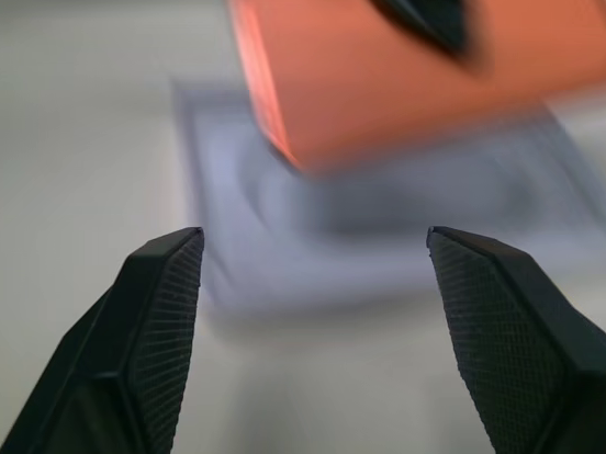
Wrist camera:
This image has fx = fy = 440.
Query: Along the optical axis, what's the offset from pixel (156, 297) to pixel (446, 41)? A rough figure will do.
Result: 74 mm
Query: Along the optical axis, what's the offset from pixel (449, 77) to pixel (199, 170)? A rough figure will do.
Result: 38 mm
Query: At what distance from the camera does pixel (503, 277) appear? A rough figure will do.
Result: 72 mm
Query: Camera-to-pixel (255, 280) range? A rough figure will do.
Result: 158 mm
